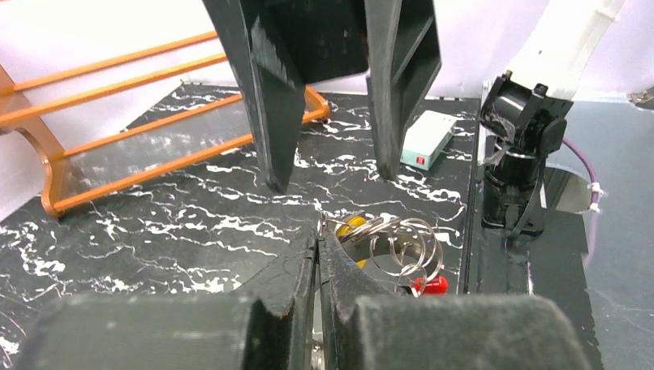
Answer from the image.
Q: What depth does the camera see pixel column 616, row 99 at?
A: 0.628 m
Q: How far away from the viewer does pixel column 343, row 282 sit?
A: 0.083 m
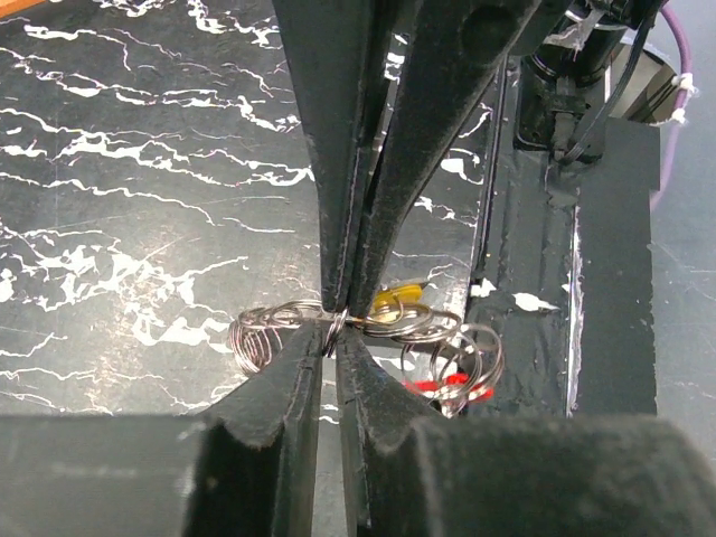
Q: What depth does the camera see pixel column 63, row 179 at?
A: 0.361 m
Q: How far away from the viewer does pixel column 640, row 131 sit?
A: 0.405 m
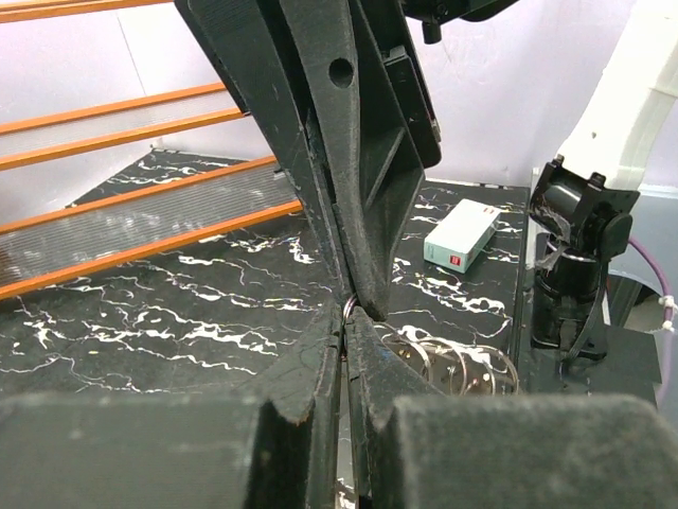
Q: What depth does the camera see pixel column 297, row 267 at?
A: 0.579 m
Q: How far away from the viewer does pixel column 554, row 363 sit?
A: 0.433 m
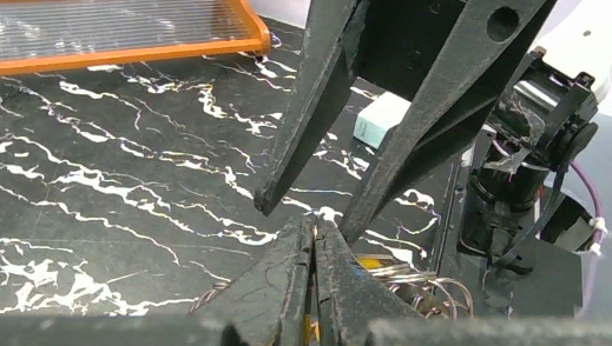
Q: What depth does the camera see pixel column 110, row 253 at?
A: 0.401 m
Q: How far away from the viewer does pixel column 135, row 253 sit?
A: 0.406 m
